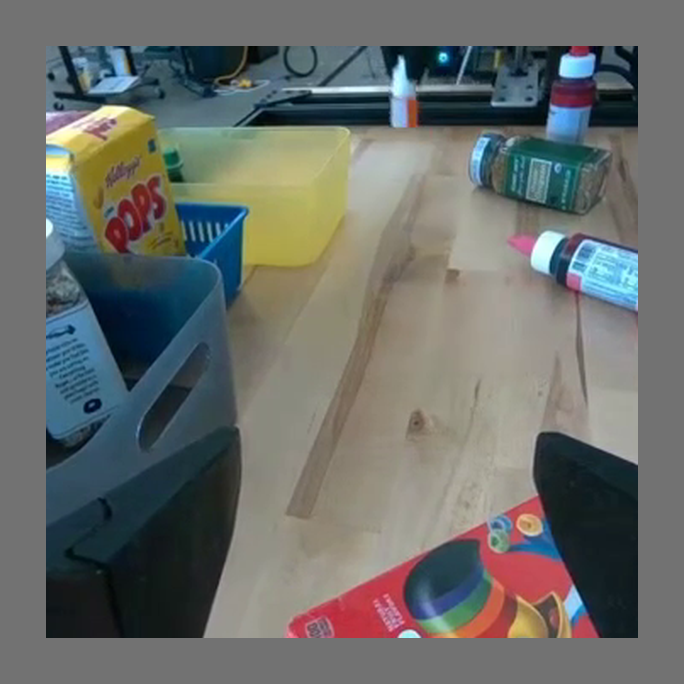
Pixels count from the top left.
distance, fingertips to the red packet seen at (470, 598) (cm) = 8.5
